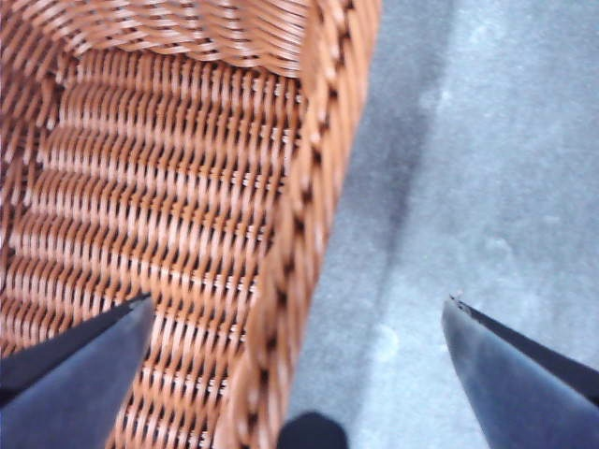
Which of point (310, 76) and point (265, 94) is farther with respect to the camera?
point (265, 94)

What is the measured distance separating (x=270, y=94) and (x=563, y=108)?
11.4 centimetres

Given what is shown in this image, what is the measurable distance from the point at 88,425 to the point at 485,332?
3.82 inches

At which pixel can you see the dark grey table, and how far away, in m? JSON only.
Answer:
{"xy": [487, 140], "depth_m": 0.164}

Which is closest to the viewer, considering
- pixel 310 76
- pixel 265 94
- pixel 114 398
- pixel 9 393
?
pixel 9 393

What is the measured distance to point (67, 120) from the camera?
0.203 meters

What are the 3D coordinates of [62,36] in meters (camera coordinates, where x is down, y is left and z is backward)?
(-0.087, 0.114, -0.197)

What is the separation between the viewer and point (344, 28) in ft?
0.379

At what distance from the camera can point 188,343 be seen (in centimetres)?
17.8

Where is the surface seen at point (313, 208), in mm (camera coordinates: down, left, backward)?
(-4, -2, -114)

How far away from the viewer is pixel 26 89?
0.637 ft

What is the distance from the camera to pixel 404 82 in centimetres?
17.4

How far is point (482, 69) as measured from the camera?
0.167 m

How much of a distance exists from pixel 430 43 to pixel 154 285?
154 mm

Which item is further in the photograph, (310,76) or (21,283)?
(21,283)

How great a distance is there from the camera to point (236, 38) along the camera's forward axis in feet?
0.553

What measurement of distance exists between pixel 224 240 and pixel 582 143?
0.469 feet

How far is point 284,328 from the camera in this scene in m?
0.113
